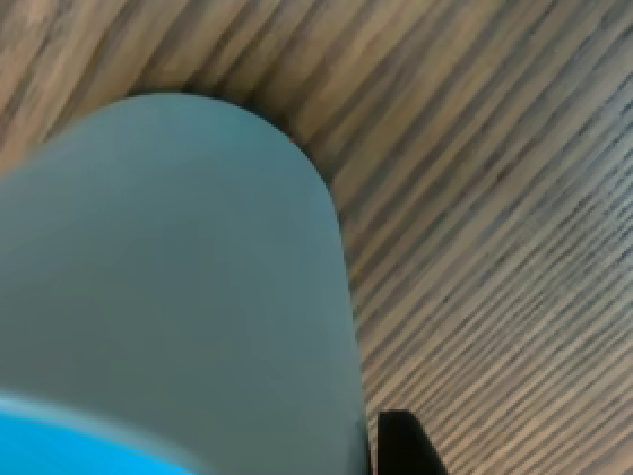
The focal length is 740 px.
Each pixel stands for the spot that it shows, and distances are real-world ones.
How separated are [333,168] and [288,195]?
2.3 centimetres

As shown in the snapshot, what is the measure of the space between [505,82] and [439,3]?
1.8cm

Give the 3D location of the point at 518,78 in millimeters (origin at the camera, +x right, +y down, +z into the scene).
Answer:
(34, -27, 120)

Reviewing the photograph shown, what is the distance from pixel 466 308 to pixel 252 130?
0.06 m

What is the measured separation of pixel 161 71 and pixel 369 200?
0.04 metres

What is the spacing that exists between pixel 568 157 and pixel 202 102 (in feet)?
0.21

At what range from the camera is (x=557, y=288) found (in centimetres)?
14.1

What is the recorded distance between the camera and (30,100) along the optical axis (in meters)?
0.14

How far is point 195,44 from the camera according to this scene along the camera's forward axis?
0.417ft

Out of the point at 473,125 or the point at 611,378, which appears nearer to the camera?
the point at 473,125

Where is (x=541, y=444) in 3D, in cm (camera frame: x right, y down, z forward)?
(5.0, 4.6, 16.3)

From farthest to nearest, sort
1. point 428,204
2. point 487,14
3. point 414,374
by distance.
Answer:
1. point 414,374
2. point 428,204
3. point 487,14

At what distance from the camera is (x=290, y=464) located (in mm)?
68

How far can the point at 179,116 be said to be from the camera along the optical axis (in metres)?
0.12

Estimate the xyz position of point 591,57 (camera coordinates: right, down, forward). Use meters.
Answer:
(0.045, -0.030, 0.116)

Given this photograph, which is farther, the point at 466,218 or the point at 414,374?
the point at 414,374

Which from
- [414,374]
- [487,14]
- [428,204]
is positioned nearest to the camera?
[487,14]

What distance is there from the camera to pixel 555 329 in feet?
0.48

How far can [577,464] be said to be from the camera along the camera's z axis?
6.50 inches

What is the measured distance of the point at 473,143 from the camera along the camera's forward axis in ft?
0.42

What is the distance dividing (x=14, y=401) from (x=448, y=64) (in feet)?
0.29

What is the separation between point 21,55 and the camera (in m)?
0.13

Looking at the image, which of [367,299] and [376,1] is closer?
[376,1]
